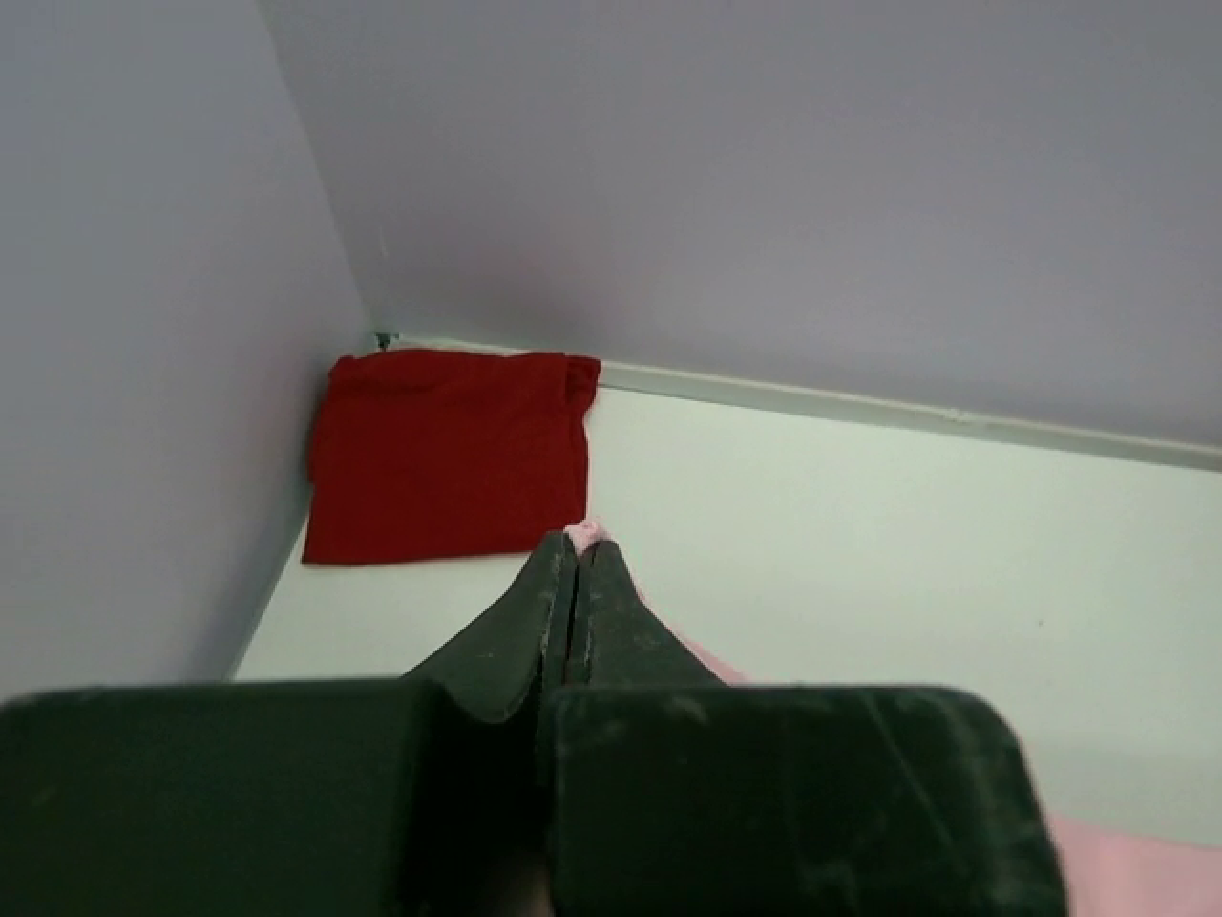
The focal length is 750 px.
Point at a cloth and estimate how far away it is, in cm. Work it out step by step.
Location: (434, 440)
Edge pixels: (309, 455), (586, 463)
Span in pixels = sqrt((586 - 309)^2 + (463 - 455)^2) = 277 px
Real span: about 24.8 cm
Distance = focal length * real span / span in pixels = 750 * 24.8 / 277 = 67.1 cm
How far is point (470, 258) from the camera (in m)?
0.70
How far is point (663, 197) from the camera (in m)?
0.61
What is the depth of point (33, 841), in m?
0.03
